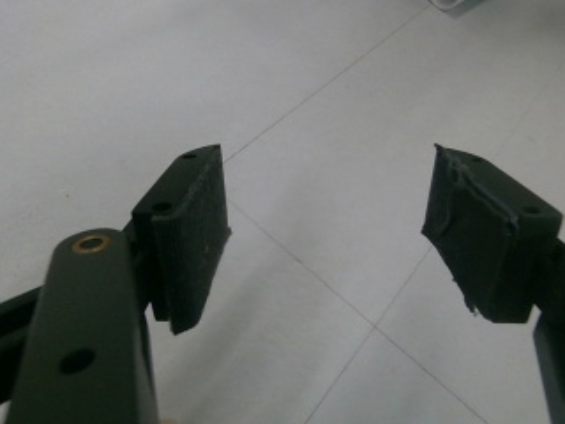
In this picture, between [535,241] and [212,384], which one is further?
[212,384]

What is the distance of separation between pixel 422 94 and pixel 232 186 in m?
0.121

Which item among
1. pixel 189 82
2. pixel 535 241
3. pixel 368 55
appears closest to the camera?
pixel 535 241

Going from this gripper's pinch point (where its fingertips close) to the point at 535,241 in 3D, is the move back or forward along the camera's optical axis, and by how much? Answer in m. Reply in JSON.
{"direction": "back", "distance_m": 0.033}

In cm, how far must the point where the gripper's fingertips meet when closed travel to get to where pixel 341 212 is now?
6.1

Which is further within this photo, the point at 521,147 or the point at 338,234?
the point at 521,147

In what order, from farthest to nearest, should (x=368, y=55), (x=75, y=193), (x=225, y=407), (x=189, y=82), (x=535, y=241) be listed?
(x=368, y=55), (x=189, y=82), (x=75, y=193), (x=225, y=407), (x=535, y=241)

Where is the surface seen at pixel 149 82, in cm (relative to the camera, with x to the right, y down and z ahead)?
(-6.4, -6.3, 18.9)

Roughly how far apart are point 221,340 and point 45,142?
0.112m

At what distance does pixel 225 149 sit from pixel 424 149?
0.099m

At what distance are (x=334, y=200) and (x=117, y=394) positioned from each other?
0.129 metres

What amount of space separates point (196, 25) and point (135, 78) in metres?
0.051

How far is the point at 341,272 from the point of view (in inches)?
6.02

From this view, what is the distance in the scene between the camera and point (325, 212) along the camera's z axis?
16.5cm

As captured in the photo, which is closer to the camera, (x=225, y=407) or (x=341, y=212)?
(x=225, y=407)

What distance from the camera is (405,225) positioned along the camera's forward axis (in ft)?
0.549

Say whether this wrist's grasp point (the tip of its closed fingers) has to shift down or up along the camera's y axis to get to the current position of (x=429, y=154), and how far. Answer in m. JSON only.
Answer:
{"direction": "up", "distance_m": 0.024}

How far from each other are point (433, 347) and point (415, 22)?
0.202 m

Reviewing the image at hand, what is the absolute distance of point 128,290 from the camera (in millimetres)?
68

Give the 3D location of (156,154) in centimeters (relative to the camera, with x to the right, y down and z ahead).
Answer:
(-5.5, -2.5, 17.0)

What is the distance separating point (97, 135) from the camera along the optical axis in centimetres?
17.1

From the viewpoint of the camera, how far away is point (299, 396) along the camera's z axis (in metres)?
0.130

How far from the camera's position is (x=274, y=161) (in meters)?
0.175

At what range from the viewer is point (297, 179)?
172 mm

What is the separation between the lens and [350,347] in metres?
0.140

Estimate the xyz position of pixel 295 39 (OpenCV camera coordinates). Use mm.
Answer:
(8, -98, 218)

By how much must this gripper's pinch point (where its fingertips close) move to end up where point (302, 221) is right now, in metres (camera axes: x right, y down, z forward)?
(-0.002, 0.009, 0.055)
